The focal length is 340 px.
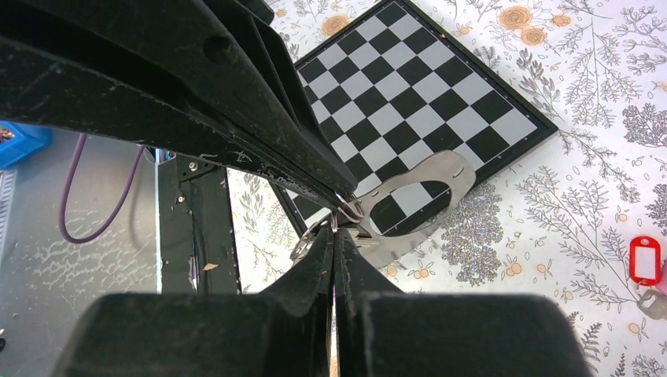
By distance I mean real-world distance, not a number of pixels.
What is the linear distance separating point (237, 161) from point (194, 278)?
40.9 cm

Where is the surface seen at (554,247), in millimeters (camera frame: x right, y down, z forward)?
(230, 58, 356)

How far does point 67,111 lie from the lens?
0.271 feet

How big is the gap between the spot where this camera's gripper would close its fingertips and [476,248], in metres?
0.281

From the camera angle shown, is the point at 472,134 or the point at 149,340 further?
the point at 472,134

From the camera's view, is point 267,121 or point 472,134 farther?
point 472,134

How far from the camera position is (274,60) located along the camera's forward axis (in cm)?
14.7

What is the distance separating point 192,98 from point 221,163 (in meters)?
0.023

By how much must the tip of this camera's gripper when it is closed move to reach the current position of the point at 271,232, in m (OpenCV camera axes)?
(-0.087, 0.037, 0.311)

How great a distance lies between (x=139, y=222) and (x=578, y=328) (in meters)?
0.591

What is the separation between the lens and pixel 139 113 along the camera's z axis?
93 millimetres

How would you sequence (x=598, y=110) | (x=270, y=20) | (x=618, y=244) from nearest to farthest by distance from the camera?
(x=270, y=20) → (x=618, y=244) → (x=598, y=110)

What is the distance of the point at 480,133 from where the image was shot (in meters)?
0.400

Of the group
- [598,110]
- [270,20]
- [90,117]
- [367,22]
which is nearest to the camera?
[90,117]

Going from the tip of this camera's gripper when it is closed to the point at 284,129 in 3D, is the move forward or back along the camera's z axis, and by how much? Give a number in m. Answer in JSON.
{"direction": "back", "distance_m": 0.035}

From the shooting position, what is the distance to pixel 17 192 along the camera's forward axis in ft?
2.140

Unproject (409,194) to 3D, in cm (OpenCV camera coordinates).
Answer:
(8.5, 0.2, 40.1)

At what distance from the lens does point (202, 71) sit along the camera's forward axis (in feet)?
0.306

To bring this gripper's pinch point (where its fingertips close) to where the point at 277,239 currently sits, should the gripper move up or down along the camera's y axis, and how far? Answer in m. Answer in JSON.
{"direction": "down", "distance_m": 0.045}

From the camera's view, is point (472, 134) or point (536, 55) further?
point (536, 55)

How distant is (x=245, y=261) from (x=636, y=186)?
461 mm

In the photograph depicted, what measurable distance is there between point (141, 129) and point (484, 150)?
37.3 cm

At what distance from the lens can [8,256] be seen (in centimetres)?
59.9

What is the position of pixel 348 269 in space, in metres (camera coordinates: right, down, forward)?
(0.003, 0.021, 0.095)

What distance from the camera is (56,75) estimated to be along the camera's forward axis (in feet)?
0.247

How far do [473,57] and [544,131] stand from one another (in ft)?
0.432

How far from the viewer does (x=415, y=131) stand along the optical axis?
42.5 centimetres
